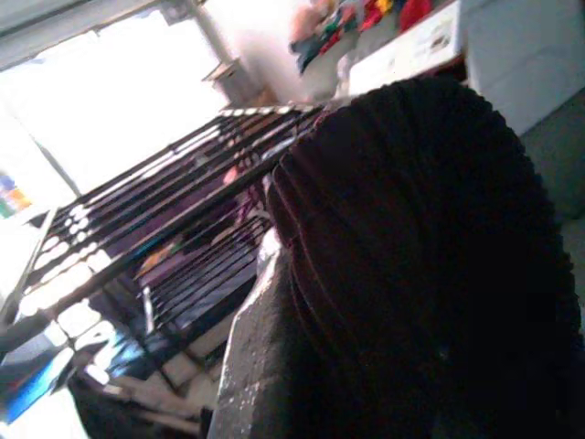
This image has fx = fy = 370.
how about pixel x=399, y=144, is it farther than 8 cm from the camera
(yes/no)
No
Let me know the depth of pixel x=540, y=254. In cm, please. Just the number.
8.1
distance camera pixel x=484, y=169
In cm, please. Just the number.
7.6
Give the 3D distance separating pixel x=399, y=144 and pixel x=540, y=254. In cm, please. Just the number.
4.7
